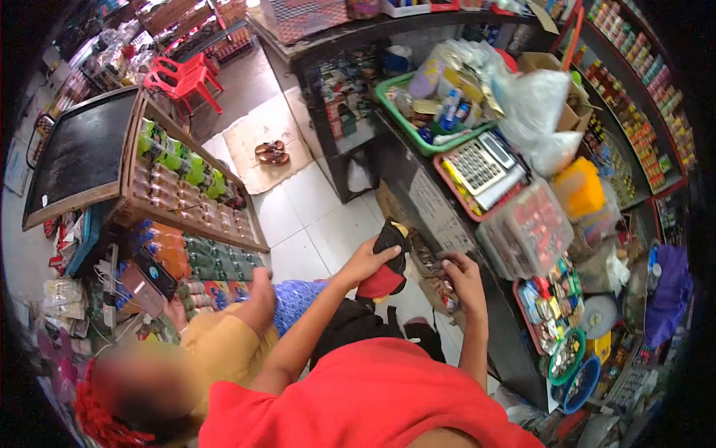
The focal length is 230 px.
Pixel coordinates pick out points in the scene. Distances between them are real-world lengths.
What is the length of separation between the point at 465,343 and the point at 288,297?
0.488 m

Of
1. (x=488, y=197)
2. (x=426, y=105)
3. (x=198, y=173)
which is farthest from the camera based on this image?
(x=198, y=173)

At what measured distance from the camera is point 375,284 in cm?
42.1

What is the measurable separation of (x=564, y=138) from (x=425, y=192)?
47.9 cm

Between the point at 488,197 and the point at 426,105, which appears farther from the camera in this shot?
the point at 426,105

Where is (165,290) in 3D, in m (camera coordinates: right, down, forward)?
(-0.547, 0.197, 0.470)

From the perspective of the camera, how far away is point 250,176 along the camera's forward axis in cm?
144.8

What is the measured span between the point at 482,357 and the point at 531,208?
0.348 m

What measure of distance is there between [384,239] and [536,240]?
346mm

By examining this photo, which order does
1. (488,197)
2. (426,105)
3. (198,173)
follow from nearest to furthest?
(488,197), (426,105), (198,173)

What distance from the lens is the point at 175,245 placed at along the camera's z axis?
60.7 cm

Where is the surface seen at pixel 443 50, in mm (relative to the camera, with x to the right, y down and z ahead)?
(271, -526, 517)

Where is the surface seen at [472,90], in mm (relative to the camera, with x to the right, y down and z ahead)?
(308, -346, 470)

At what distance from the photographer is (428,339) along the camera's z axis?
57.4 centimetres

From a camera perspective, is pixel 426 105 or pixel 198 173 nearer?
pixel 426 105

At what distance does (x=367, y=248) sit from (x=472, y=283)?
206mm

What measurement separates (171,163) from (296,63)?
725mm

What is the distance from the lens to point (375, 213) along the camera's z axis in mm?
1388

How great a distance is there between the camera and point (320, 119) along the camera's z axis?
0.627 m

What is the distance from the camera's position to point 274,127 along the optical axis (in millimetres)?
1563

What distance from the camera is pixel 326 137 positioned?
0.695m

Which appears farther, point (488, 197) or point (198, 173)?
point (198, 173)

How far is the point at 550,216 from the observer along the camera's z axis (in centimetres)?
40.8
